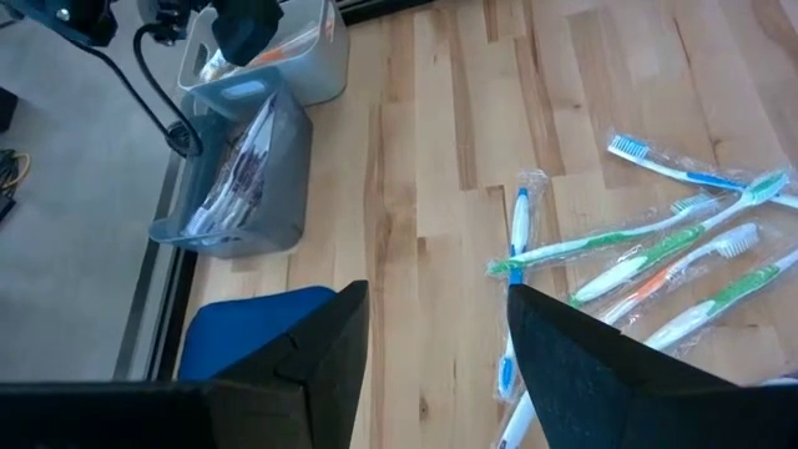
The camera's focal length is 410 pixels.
Stitching this image onto the left end of a panorama, would the blue-and-white toothbrush at <625, 147> sit nearer the stitch line than the far edge?
yes

To move the blue-and-white toothbrush at <625, 147> farther from the middle of the picture, which way would it have to go, right or left?
right

